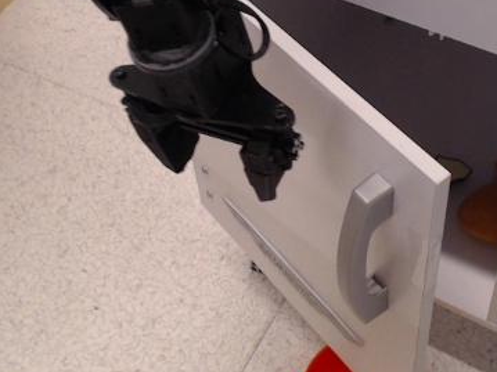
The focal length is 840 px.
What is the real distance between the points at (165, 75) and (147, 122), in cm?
6.9
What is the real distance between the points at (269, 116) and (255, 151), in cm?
2.0
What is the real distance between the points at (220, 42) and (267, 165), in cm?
6.4
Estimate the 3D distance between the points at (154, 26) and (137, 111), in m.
0.087
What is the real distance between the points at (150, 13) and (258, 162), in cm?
9.6
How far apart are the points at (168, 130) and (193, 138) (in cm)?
2.8
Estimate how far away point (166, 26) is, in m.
0.355
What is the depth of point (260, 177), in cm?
41.5
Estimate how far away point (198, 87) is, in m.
0.381
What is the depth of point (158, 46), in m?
0.365
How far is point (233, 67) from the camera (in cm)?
40.5
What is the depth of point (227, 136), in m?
0.418
